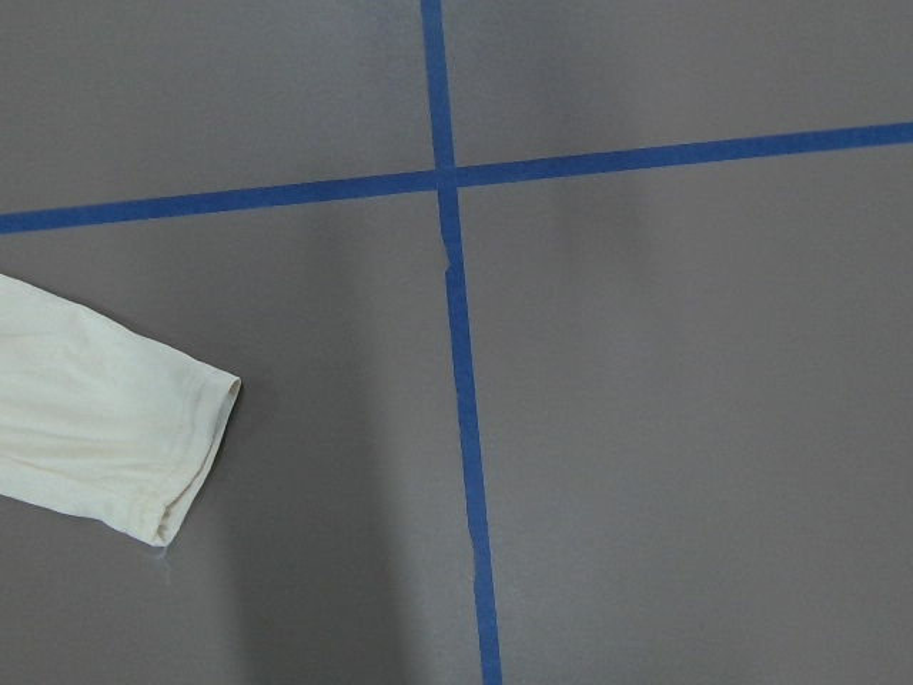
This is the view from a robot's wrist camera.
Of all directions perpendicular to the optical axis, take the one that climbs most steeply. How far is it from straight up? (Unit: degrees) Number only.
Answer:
87
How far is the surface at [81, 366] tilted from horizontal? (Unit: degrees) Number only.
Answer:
3
